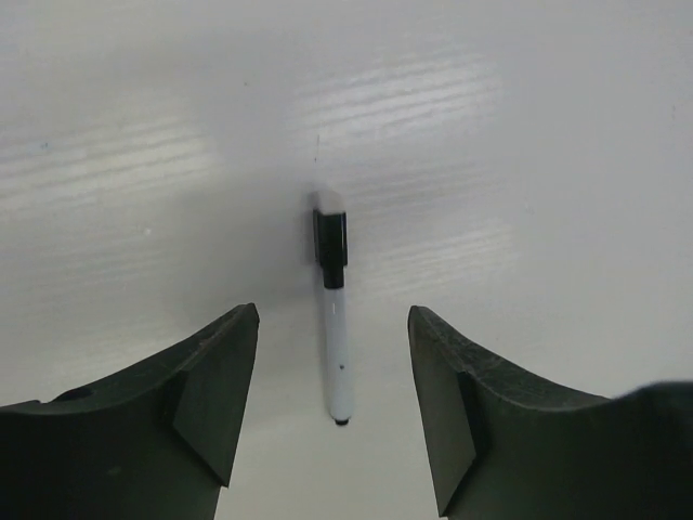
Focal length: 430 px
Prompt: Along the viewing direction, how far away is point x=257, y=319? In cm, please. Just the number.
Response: 14.7

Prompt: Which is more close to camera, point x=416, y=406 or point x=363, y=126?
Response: point x=363, y=126

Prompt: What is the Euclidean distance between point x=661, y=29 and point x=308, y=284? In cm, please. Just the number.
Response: 20.1

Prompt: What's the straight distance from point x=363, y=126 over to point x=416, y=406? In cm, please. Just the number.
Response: 14.3

